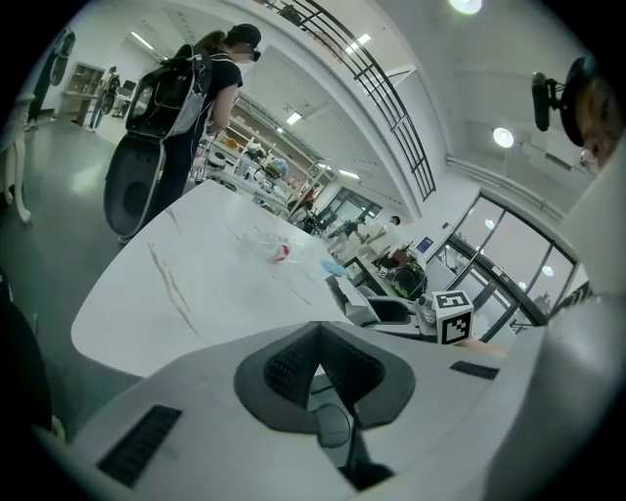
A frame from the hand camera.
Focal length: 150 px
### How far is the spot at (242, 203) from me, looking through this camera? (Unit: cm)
57.4 cm

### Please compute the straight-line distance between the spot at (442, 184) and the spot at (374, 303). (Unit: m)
5.612 m

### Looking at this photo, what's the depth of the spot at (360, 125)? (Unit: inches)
81.1 in

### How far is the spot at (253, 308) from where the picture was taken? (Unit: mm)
233 mm

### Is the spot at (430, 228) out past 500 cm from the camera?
Nope

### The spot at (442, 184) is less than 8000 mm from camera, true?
Yep

